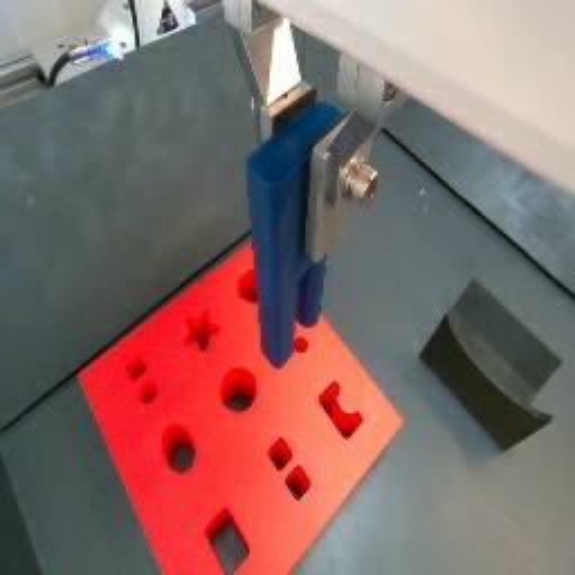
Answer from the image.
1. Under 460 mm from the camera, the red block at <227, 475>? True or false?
true
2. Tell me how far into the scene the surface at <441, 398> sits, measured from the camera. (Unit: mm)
415 mm
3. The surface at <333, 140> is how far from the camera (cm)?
11.5 cm
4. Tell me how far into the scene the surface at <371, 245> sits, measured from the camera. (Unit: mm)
513 mm
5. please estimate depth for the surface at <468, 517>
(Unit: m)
0.360 m
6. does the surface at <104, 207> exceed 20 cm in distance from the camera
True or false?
true
